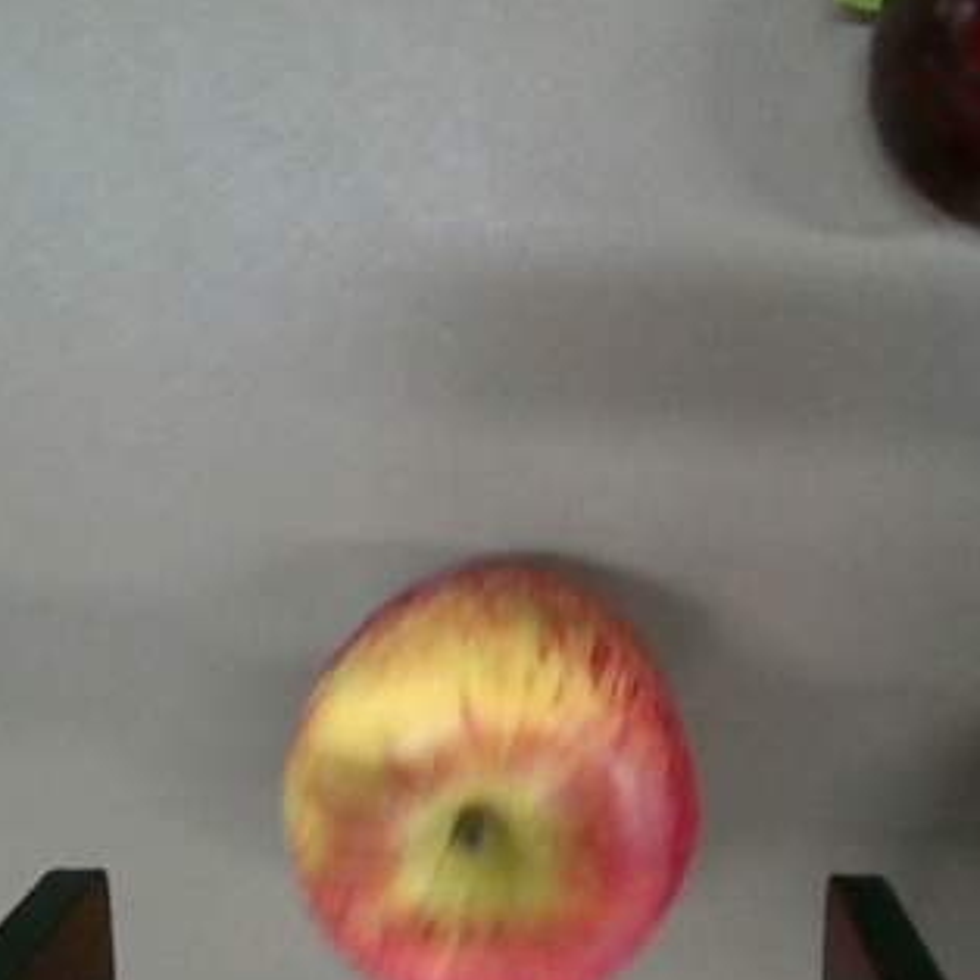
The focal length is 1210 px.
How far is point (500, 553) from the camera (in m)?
0.25
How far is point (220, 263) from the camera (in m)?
0.25
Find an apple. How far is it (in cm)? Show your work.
Pixel: (488, 769)
Edge pixels: (310, 701), (679, 885)
Span in the image = sqrt((679 - 310)**2 + (885 - 701)**2) = 412 px
Actual span ~ 7.0 cm
Distance from the camera = focal length * actual span / span in the image = 1210 * 7.0 / 412 = 20.6 cm
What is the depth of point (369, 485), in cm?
25.2
